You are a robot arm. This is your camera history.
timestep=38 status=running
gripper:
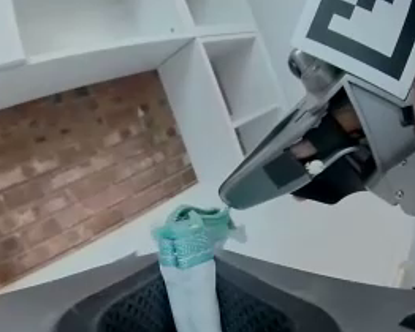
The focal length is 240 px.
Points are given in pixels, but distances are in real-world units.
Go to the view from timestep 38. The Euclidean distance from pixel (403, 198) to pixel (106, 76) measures 27.0 in.
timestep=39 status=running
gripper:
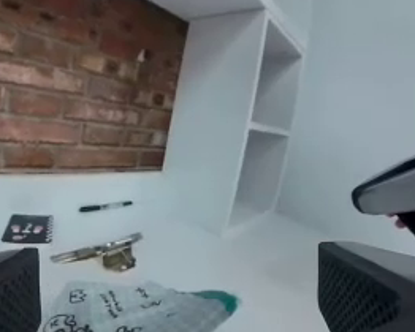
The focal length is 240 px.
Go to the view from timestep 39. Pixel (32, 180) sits 15.4 in from the camera.
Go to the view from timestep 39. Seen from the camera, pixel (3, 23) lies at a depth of 12.3 in.
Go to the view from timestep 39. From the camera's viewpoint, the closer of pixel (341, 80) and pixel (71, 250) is pixel (71, 250).
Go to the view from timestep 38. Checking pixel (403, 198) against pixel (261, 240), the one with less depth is pixel (403, 198).
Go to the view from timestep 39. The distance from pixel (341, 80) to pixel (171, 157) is 21.6 in.
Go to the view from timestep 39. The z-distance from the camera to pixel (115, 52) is 20.6 in.
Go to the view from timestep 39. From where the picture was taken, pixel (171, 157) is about 24.4 in away.
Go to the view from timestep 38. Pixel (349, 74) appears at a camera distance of 4.1 in.
